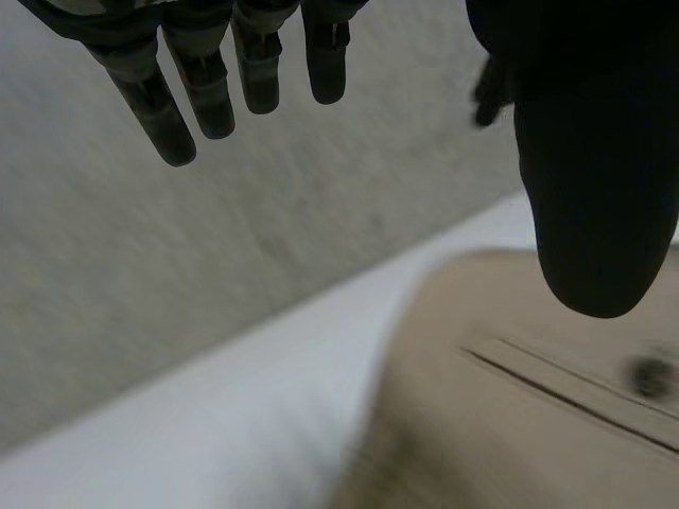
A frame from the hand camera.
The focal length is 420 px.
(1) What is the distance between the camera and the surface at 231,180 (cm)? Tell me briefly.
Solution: The depth is 61.4 cm.
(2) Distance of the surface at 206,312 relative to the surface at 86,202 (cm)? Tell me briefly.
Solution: I get 21.6 cm.
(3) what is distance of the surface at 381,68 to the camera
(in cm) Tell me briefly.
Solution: The depth is 70.3 cm.
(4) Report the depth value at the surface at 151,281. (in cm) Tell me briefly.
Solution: 57.7 cm.
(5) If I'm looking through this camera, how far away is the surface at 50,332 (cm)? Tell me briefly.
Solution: It's about 53.1 cm away.
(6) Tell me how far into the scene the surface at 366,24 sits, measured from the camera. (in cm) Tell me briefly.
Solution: About 68.7 cm.
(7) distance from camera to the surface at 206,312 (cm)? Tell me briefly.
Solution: 61.1 cm, roughly.
